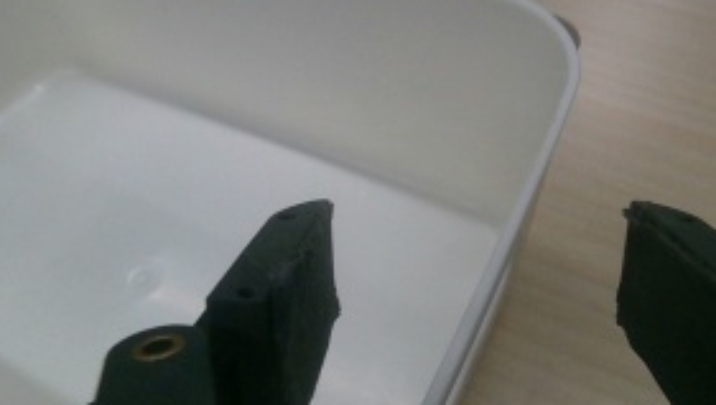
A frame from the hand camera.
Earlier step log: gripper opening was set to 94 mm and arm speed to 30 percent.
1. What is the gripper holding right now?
Nothing, its jaws are open
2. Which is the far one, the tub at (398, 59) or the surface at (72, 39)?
the surface at (72, 39)
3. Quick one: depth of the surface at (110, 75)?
301 mm
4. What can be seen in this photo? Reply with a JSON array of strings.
["white plastic container", "dark gripper jaws", "light wood-look surface"]
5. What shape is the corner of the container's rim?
The corner of the rim is rounded.
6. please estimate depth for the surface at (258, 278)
74 mm
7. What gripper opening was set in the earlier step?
94 mm
